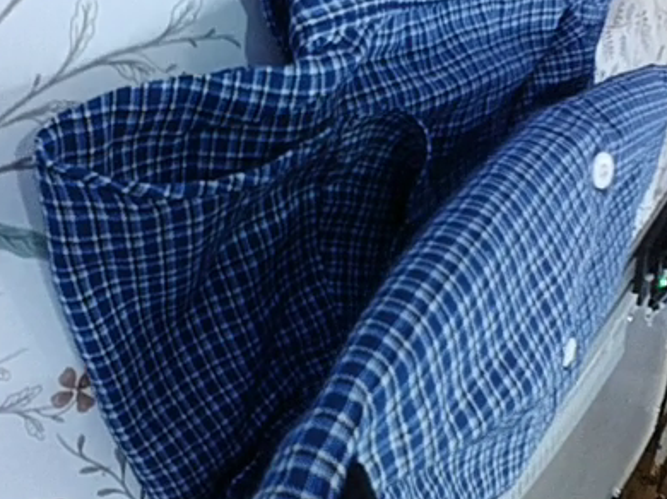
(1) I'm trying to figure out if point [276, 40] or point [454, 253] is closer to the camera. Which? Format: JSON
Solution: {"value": "point [454, 253]"}
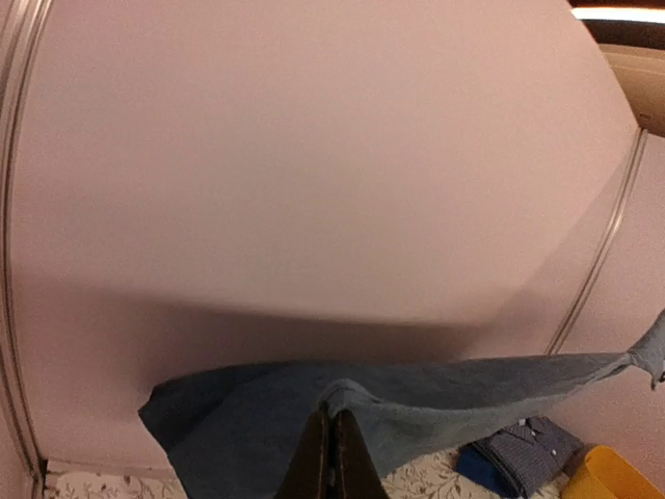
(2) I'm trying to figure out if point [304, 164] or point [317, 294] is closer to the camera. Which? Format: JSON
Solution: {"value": "point [304, 164]"}
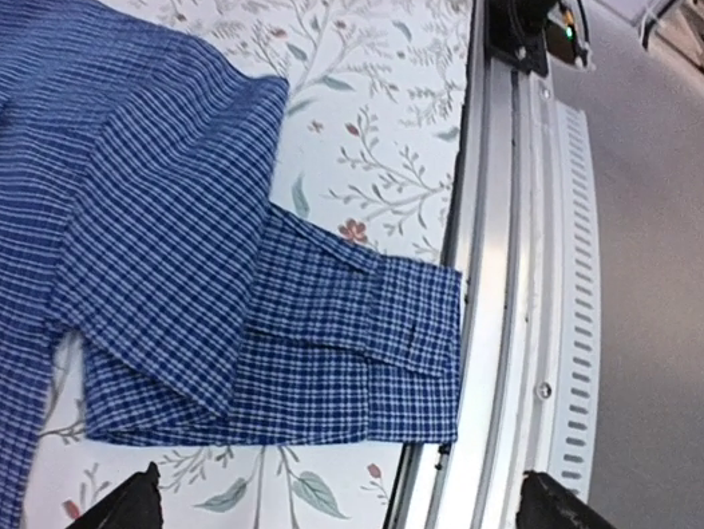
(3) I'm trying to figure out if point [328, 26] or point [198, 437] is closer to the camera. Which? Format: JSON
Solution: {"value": "point [198, 437]"}
